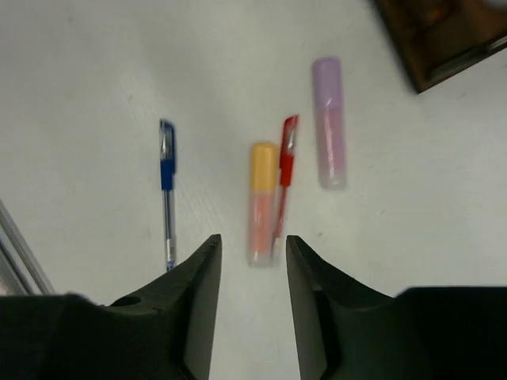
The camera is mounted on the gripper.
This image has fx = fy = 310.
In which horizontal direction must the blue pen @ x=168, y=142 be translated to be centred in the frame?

right

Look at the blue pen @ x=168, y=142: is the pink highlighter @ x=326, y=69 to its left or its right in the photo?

right

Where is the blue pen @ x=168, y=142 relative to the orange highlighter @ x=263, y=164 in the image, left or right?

left

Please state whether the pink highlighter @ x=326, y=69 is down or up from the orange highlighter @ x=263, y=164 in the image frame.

up

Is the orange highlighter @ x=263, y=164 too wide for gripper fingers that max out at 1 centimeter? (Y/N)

Y.

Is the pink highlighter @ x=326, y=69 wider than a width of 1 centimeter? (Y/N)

Y.

